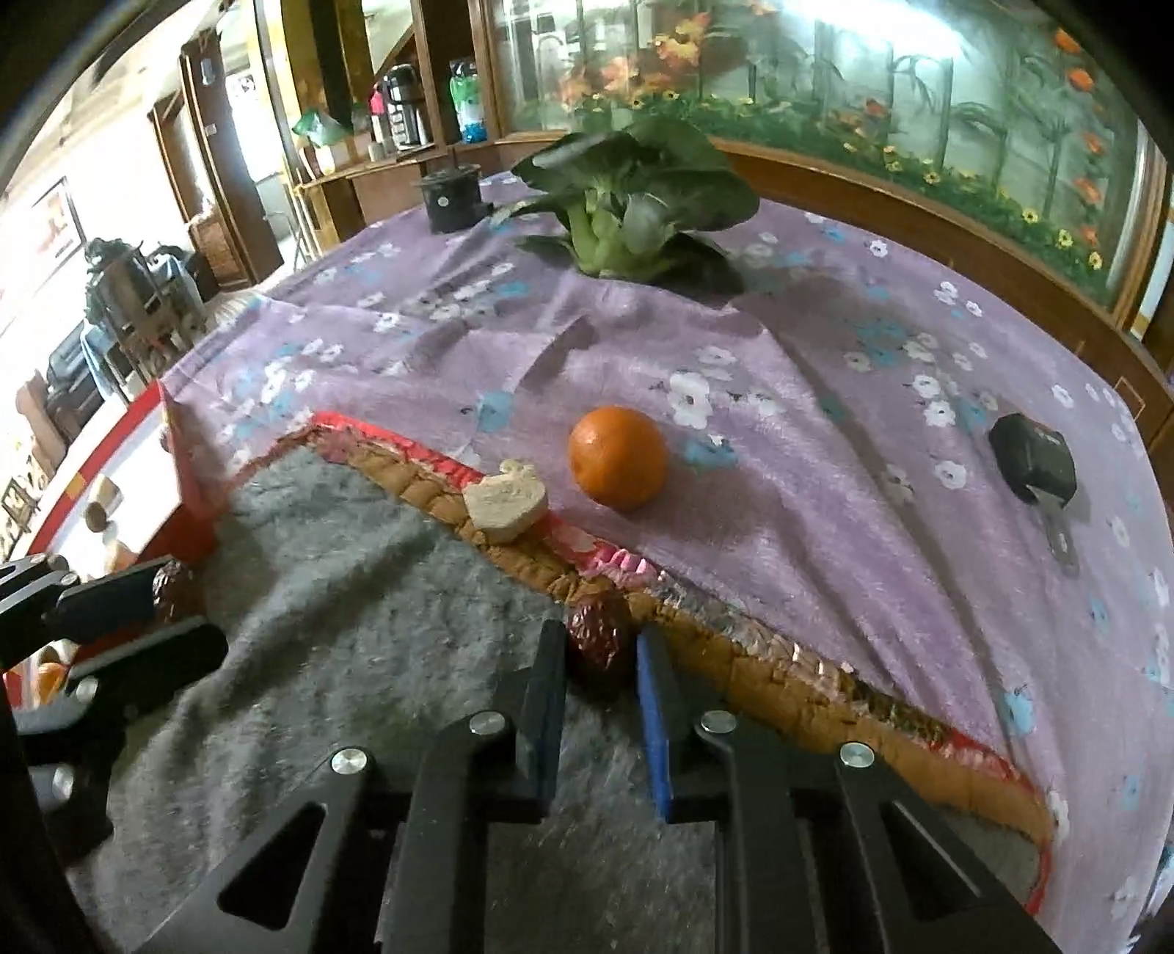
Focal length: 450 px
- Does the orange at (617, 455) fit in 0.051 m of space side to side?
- yes
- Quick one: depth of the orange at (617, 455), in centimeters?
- 14.0 cm from the camera.
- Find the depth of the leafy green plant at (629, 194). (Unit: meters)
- About 0.200 m from the camera.
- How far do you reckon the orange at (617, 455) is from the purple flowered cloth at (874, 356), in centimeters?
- I get 18.7 cm.
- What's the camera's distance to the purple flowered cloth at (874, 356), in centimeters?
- I'd say 21.2 cm.
